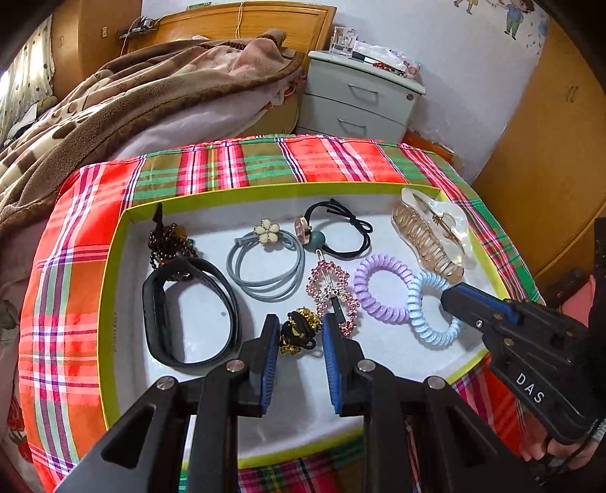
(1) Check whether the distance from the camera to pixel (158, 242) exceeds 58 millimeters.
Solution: yes
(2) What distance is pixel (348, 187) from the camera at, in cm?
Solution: Looks like 17.0 centimeters.
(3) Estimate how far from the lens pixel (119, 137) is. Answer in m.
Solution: Somewhere near 0.248 meters.
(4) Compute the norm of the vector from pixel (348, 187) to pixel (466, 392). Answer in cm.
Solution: It comes to 18.3 centimeters.
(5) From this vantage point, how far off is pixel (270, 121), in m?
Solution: It's roughly 0.617 meters from the lens.
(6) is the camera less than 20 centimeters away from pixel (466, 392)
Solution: yes
